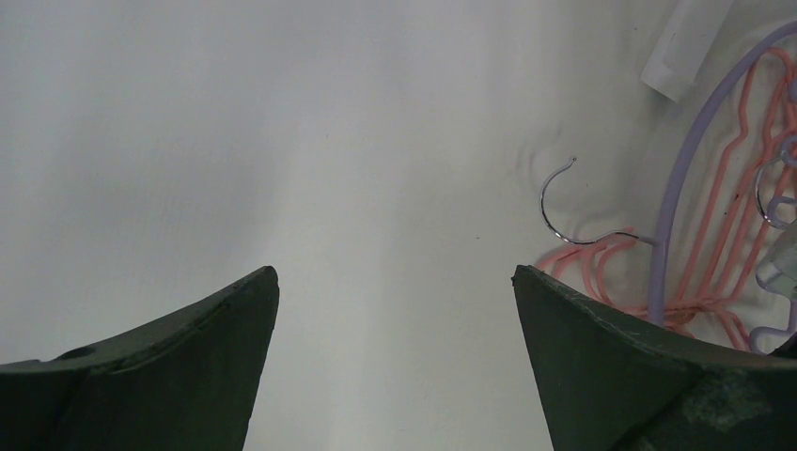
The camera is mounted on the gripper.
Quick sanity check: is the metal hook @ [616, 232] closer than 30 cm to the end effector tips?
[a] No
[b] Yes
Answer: [b] Yes
